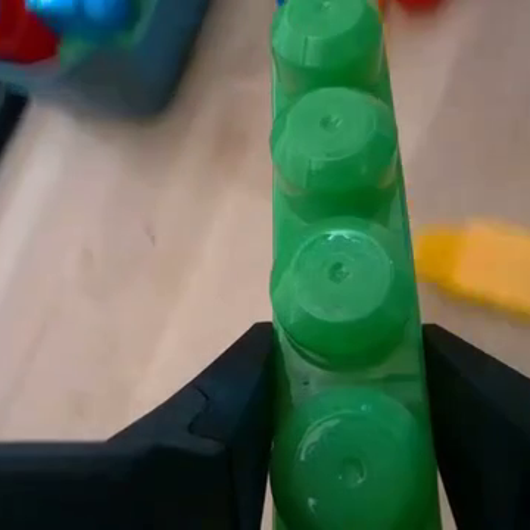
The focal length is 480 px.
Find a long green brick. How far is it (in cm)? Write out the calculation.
Pixel: (337, 221)
Edges: (272, 271), (413, 260)
Size in the image = √((413 − 272)² + (271 − 260)²) = 141 px
Physical size ≈ 2.6 cm
Distance from the camera = focal length × physical size / size in the image = 480 × 2.6 / 141 = 8.9 cm
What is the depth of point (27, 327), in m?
0.321
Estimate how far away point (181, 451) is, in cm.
4.7
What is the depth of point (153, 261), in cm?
29.3
